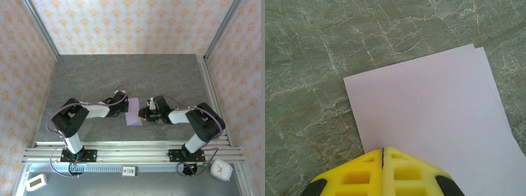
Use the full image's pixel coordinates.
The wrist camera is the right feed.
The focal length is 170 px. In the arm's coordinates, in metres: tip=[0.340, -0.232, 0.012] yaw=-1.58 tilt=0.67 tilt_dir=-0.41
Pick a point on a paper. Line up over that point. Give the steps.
Paper: pixel (429, 106)
Going straight down, the gripper lands at: (385, 156)
Gap right in the image ≈ 0.029 m
Gap up in the image ≈ 0.028 m
Image right, in the arm's axes = (cos(yaw), sin(yaw)) = (cos(-1.58), sin(-1.58)) = (-0.009, -1.000)
Image up, in the arm's axes = (-sin(yaw), cos(yaw)) = (1.000, -0.009)
Move = gap right × image right + gap up × image up = 0.029 × (-0.009, -1.000) + 0.028 × (1.000, -0.009) = (0.028, -0.029) m
Target = tip + move = (0.340, -0.232) + (0.028, -0.029) = (0.368, -0.261) m
Distance to move = √(0.028² + (-0.029)²) = 0.040 m
Lined up before the move (within 0.02 m)? 0.040 ≥ 0.02, so no
